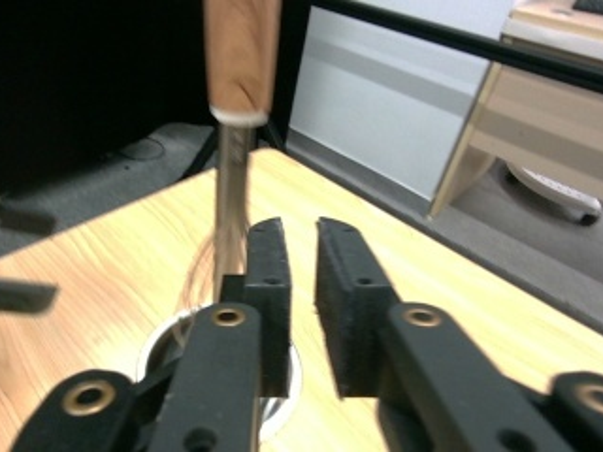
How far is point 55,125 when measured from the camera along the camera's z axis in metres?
1.31

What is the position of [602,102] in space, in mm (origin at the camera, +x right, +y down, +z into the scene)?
(801, -331, 1167)

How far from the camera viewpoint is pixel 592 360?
0.45 metres

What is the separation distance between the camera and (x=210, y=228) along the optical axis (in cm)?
51.3

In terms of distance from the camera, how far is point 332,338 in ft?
0.28

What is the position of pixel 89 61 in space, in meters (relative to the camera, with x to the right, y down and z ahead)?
(-0.705, -0.549, 1.296)

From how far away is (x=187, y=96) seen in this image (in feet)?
5.62

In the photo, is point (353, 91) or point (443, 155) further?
point (353, 91)

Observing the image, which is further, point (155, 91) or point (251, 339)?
point (155, 91)

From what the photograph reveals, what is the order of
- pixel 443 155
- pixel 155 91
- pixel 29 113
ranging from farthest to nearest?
pixel 155 91 > pixel 443 155 > pixel 29 113

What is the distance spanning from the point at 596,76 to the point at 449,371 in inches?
41.31

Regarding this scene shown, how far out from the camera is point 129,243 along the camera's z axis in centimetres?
47.3

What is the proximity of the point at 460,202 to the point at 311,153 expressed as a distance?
652mm

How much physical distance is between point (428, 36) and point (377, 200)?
27.66 inches

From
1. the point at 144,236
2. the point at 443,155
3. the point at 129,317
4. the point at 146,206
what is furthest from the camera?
the point at 443,155

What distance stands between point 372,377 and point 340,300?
1.6 cm

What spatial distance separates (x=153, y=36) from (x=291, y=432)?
149.9 cm

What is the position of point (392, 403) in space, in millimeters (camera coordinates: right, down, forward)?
(16, 31, 73)

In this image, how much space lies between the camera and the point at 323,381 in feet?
1.24

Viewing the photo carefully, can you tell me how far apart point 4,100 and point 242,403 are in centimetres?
145.6

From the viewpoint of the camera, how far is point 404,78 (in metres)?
1.44

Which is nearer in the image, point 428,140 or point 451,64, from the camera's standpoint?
point 451,64

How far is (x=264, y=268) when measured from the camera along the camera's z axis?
0.08 meters
